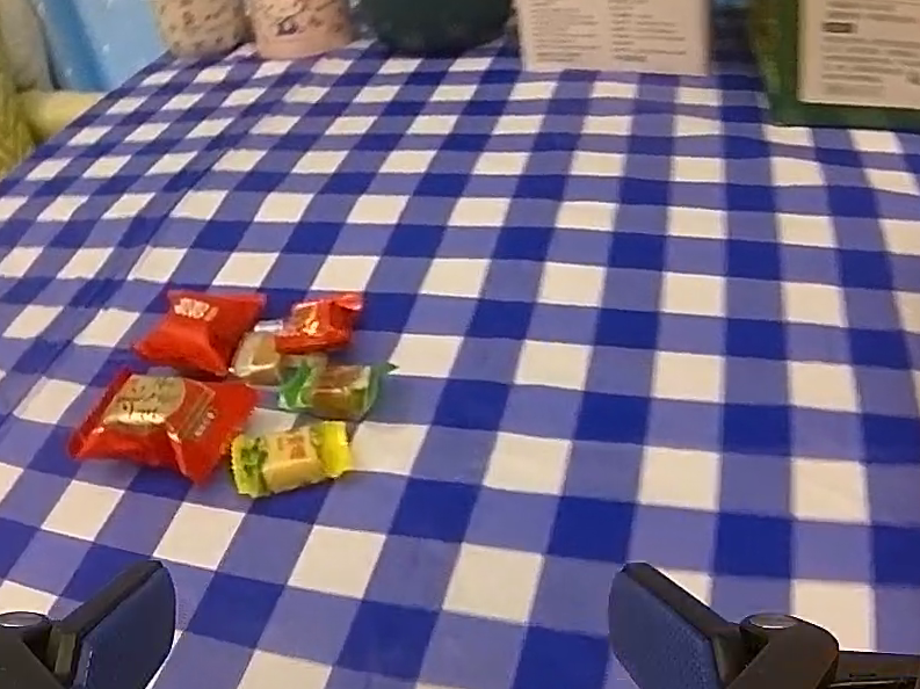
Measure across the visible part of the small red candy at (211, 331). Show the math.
Physical span ≈ 3.5 cm
Edge pixels: (169, 308), (237, 346)
Apparent span = √((237 − 169)² + (346 − 308)²) = 78 px
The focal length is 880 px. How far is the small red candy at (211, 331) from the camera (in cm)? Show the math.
Distance from the camera = focal length × physical span / apparent span = 880 × 3.5 / 78 = 39.5 cm
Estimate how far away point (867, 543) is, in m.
0.26
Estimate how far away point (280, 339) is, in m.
0.37
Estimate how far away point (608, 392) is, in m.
0.33
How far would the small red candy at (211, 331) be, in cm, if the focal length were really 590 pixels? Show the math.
Distance from the camera = focal length × physical span / apparent span = 590 × 3.5 / 78 = 26.5 cm
